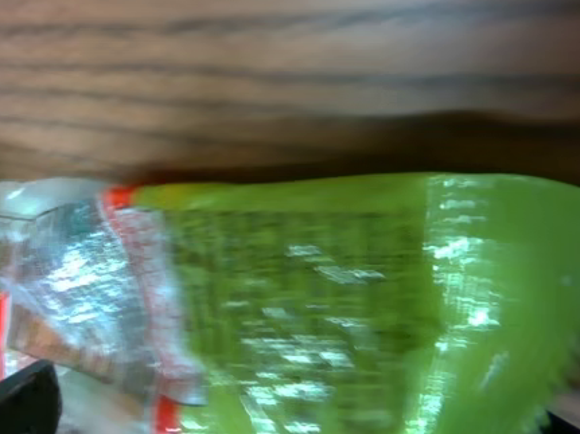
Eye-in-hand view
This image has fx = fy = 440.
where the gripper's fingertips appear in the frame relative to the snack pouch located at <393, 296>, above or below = Below.
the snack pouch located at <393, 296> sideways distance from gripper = Right: 0.025 meters.
